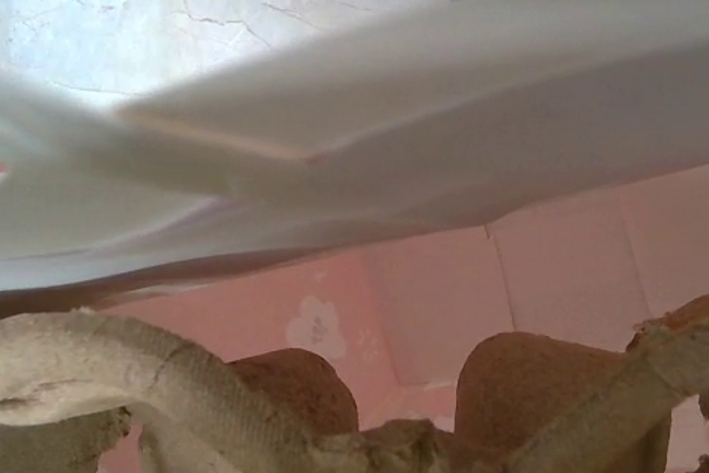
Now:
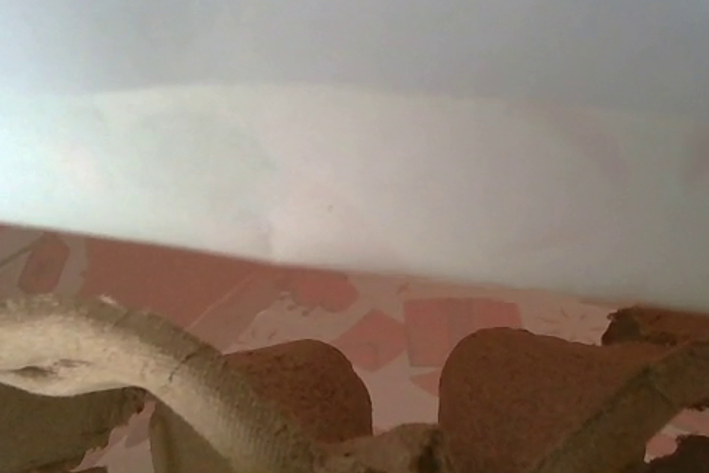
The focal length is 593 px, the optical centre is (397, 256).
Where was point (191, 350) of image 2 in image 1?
moved
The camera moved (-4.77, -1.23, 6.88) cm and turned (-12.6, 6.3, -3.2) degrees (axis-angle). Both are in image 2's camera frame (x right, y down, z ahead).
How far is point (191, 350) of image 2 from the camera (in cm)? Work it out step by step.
Same point in image 1: it moved, so can't triangulate
Depth by eye ≈ 6.5 cm
